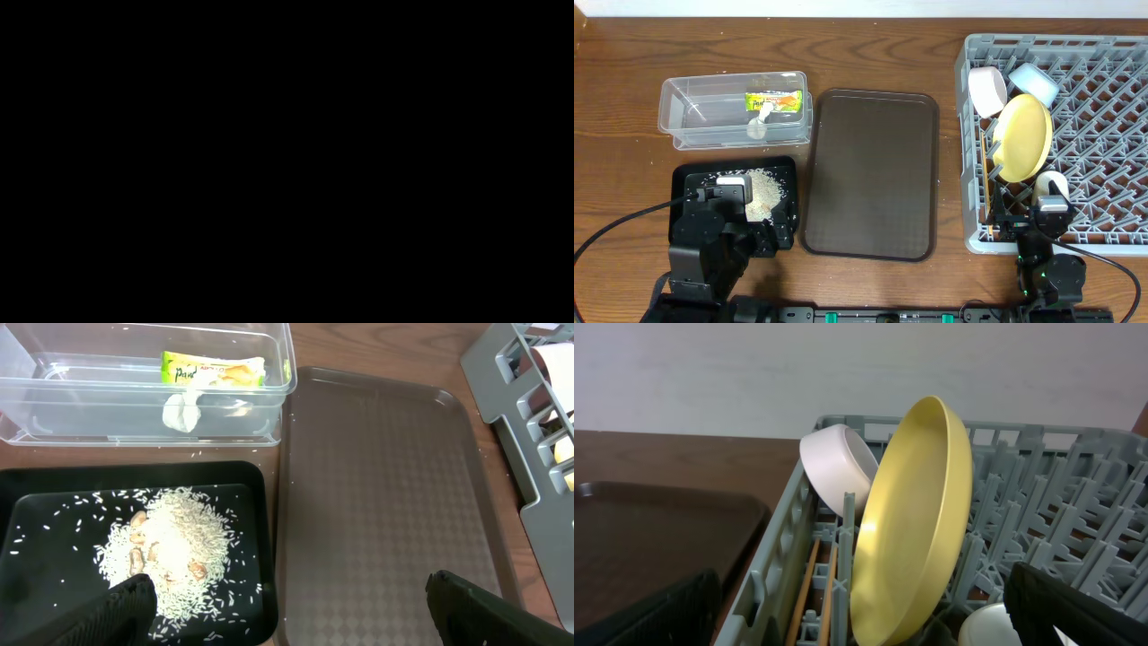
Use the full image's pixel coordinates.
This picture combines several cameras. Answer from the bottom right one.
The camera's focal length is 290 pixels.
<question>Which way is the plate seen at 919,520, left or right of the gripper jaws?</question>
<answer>right</answer>
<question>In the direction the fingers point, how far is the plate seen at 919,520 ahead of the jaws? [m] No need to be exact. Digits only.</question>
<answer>0.14</answer>
